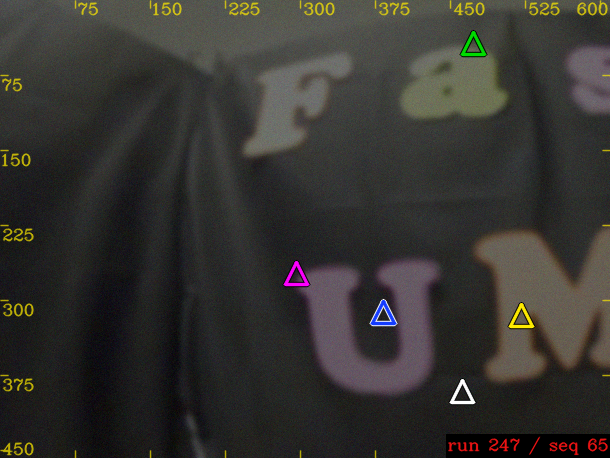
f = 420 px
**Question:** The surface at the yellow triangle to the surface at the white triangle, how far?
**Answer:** 8.3 inches.

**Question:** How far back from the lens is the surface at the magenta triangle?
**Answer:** 37.1 inches.

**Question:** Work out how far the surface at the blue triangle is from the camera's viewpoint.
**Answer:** 32.4 inches.

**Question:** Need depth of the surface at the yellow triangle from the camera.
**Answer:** 27.0 inches.

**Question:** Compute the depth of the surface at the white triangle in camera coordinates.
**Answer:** 27.6 inches.

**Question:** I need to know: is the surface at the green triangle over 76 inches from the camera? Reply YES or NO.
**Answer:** NO.

